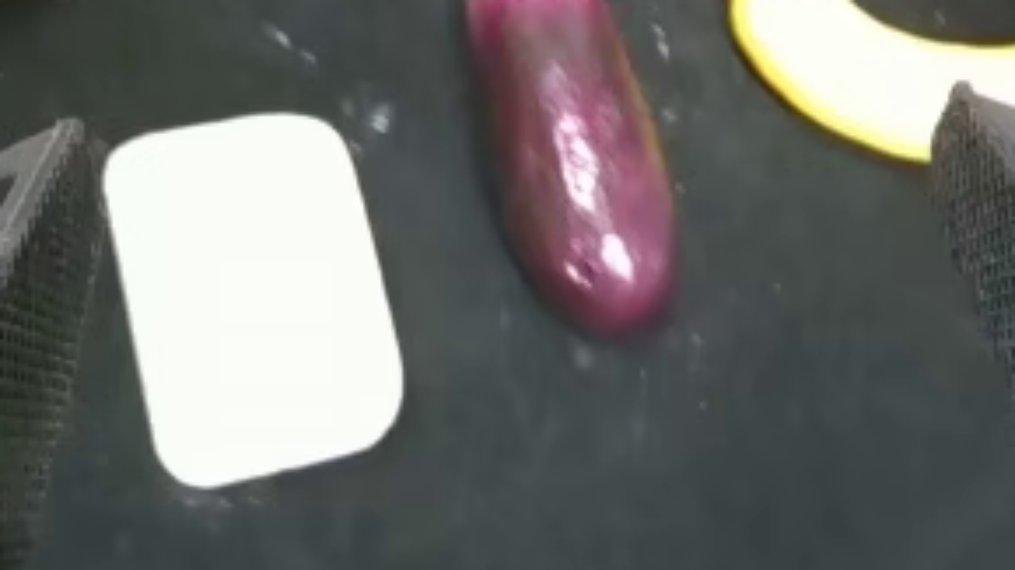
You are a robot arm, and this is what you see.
Q: Need to know how long the white soap at <239, 208> is before moving on.
A: Probably 8.5 cm.
Q: width check, the white soap at <239, 208> vs 10 cm: is it wider
True or false?
A: false
Q: What depth would a depth sensor at the camera report for the white soap at <239, 208>?
A: 27.6 cm or so.
